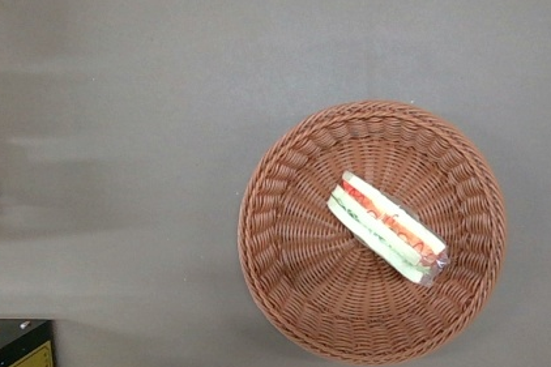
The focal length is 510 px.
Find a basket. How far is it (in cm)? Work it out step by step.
Pixel: (315, 280)
Endpoints: (239, 232), (504, 232)
Apparent size = 504 - 239 = 265 px
Actual size ≈ 28.9 cm
Depth = focal length · actual size / apparent size = 510 · 28.9 / 265 = 55.6 cm
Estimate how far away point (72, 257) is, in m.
0.613
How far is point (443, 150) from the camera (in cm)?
55.3
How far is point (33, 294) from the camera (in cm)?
62.2
